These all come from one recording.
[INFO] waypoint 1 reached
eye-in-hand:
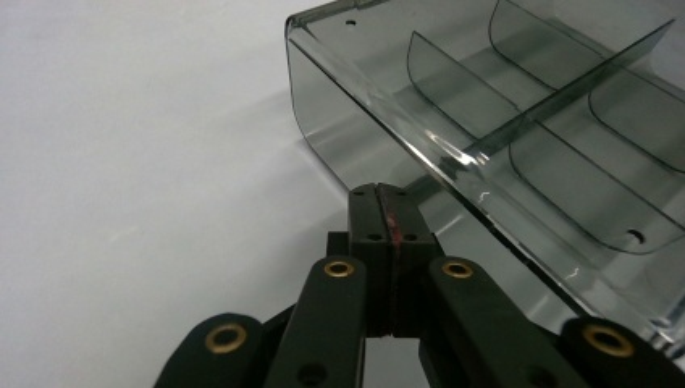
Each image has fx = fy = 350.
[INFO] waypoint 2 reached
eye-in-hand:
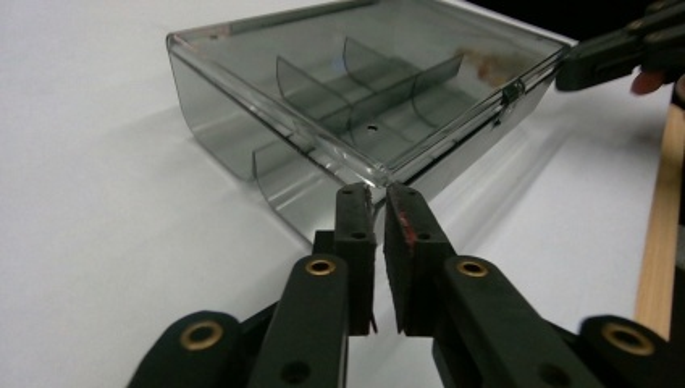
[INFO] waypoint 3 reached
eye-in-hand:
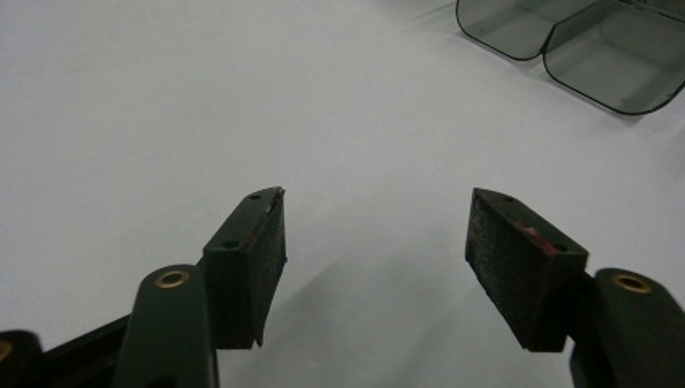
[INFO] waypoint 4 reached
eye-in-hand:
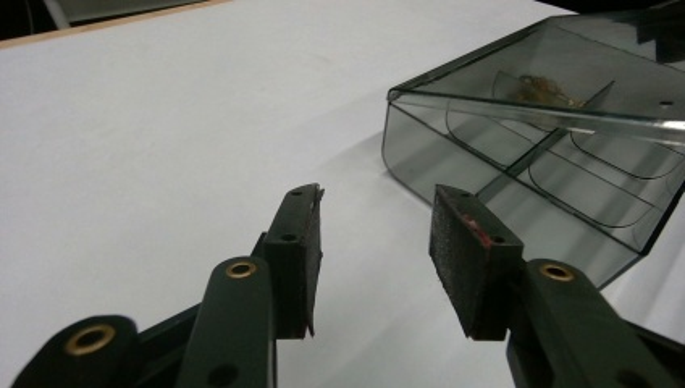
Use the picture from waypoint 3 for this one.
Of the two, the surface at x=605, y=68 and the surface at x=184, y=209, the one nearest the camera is the surface at x=184, y=209.
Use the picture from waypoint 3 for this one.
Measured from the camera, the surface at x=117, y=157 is 7.5 inches away.
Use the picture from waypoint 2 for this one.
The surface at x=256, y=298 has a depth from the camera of 7.4 inches.
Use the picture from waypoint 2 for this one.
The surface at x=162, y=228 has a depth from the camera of 8.2 inches.
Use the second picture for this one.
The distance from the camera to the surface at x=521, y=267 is 9.9 inches.
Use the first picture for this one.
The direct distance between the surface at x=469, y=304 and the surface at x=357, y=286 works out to 0.8 inches.
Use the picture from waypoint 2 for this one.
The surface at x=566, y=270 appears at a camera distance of 9.9 inches.
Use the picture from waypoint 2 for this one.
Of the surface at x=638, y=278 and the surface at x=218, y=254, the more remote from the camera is the surface at x=638, y=278.
